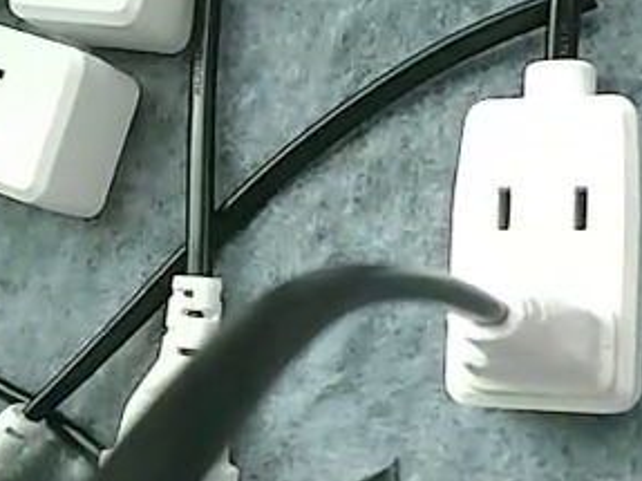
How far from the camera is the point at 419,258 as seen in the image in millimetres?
180

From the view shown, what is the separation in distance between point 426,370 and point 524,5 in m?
0.07

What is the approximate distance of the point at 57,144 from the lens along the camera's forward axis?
0.19 metres

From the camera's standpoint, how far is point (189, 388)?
0.06m

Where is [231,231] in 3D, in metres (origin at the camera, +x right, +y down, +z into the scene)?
(-0.017, -0.002, 0.196)

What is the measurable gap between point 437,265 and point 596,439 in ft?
0.14

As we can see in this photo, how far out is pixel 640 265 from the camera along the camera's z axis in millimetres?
156

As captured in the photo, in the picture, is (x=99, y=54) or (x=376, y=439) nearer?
(x=376, y=439)

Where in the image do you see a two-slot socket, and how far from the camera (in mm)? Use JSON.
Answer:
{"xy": [546, 260], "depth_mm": 151}

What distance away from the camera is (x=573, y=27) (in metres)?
0.17

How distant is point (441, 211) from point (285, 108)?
0.04m

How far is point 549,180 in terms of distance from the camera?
154 mm

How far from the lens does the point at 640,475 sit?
6.26 inches

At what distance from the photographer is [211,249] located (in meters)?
0.19

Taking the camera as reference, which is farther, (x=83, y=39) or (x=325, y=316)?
(x=83, y=39)

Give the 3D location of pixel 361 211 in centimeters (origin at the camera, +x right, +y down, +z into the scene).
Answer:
(0.7, -0.5, 18.7)

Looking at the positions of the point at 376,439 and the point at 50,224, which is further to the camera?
the point at 50,224

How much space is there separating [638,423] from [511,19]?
0.07 meters
